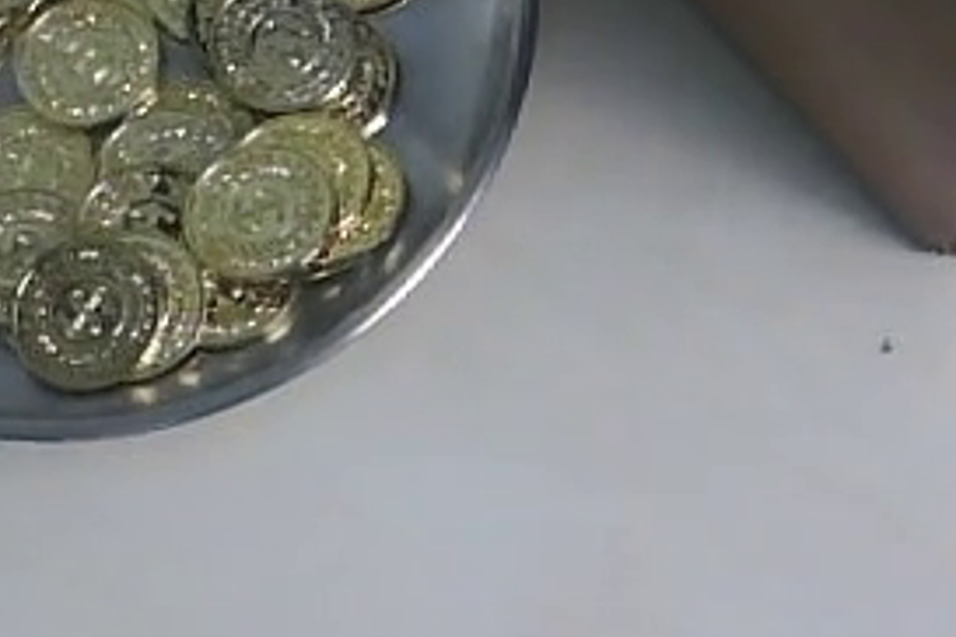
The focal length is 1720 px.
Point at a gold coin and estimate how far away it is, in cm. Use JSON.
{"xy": [89, 54], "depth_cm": 39.6}
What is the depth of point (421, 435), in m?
0.369
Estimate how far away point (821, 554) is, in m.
0.354
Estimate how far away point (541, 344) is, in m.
0.372
